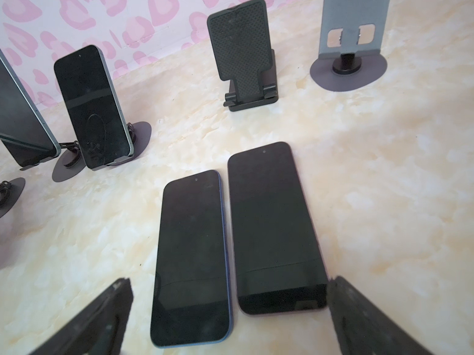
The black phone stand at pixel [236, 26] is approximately 7 centimeters in width.
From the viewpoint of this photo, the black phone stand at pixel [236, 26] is 24 centimeters away.
